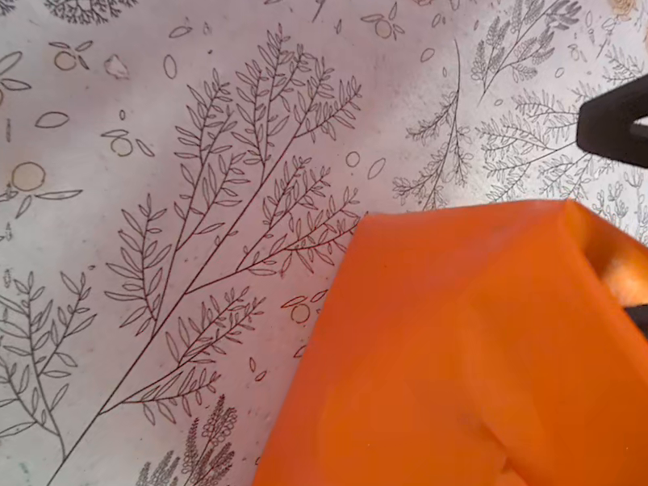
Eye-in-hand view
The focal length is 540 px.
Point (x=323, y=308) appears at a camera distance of 9 inches.
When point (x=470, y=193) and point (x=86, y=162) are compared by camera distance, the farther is point (x=470, y=193).
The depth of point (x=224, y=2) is 8 inches.
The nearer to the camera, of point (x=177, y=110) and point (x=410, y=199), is point (x=177, y=110).
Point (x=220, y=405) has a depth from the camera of 8 inches.
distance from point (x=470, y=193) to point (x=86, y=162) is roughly 6 inches
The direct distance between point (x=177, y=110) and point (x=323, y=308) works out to 3 inches.
